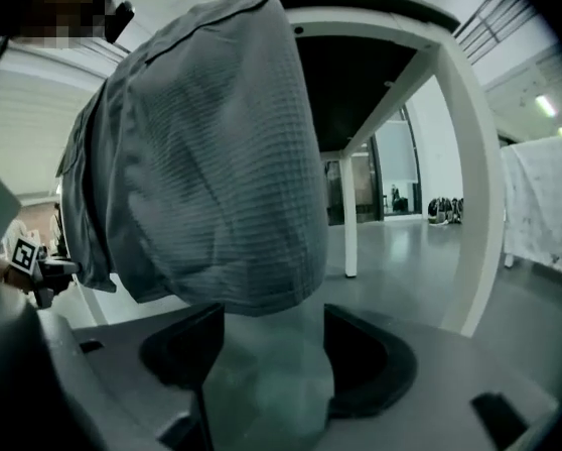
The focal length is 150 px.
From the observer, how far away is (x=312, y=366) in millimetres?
329

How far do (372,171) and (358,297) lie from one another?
2.645 metres

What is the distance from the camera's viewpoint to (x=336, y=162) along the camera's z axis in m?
2.597

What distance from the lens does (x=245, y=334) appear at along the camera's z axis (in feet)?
1.591

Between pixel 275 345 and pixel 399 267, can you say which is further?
pixel 399 267

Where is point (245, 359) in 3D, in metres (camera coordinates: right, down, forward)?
(-0.106, 0.418, 0.369)

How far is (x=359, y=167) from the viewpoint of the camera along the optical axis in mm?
2540

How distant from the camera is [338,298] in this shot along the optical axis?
2.127 feet

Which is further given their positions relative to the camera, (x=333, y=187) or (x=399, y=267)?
(x=333, y=187)

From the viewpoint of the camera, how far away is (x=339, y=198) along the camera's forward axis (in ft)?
8.837

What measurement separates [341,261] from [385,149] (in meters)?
2.629

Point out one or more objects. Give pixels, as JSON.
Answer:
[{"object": "cloth", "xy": [207, 151]}]

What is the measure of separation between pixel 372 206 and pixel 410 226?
0.851m

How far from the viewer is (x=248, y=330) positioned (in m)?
0.509

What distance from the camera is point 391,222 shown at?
2.342 m

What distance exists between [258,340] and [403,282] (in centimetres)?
76.7

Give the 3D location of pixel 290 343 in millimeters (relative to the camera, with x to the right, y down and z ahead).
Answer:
(37, 393, 430)
